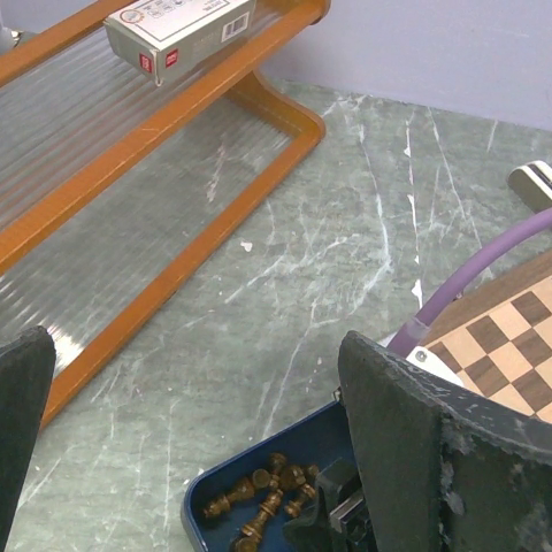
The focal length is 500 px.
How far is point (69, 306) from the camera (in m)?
0.452
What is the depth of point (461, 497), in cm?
7.4
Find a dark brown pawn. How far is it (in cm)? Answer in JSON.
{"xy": [242, 493], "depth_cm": 37.1}
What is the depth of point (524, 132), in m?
0.640
